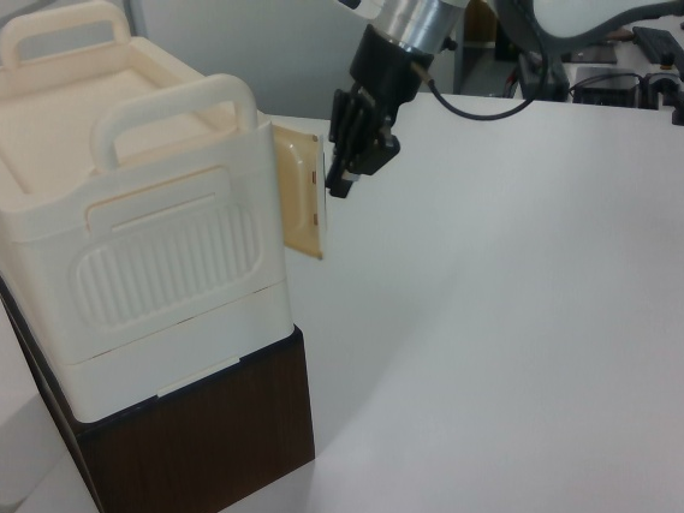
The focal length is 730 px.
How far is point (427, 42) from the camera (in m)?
0.701
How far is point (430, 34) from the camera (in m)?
0.696
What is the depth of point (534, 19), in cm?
61.0
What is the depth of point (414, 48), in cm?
71.5
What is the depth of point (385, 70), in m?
0.721
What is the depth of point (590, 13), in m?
0.606
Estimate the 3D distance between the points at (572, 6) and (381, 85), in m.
0.197
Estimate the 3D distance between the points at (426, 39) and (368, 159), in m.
0.130
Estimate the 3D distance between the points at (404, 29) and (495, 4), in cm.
8.7
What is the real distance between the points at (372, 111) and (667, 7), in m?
0.282
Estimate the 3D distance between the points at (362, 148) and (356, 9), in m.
0.141
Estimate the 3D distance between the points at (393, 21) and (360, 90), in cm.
10.2
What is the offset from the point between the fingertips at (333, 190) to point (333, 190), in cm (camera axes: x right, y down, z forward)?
0.0, 0.2, -1.7
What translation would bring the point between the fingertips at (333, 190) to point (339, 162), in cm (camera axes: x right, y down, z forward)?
0.7, -2.9, -1.1
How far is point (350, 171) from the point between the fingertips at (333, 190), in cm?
4.4
